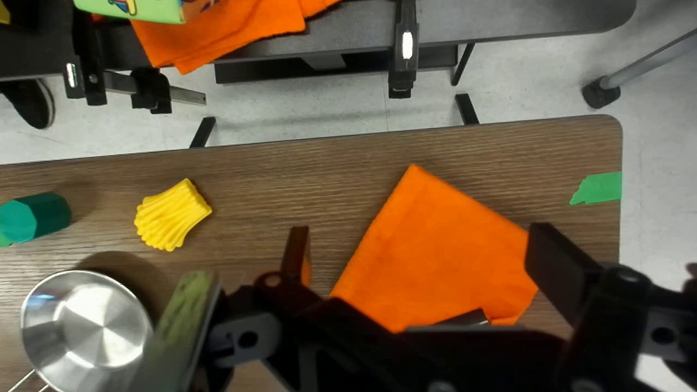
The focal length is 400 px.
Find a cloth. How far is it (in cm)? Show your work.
Position in the image: (435, 250)
Endpoints: (369, 227), (519, 317)
Span in the image = √((519 − 369)² + (317 − 227)²) = 175 px
True span ≈ 15.1 cm
Distance = focal length × true span ÷ span in the image = 400 × 15.1 ÷ 175 = 34.5 cm
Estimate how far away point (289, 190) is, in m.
0.372
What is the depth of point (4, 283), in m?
0.423
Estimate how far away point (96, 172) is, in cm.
39.6
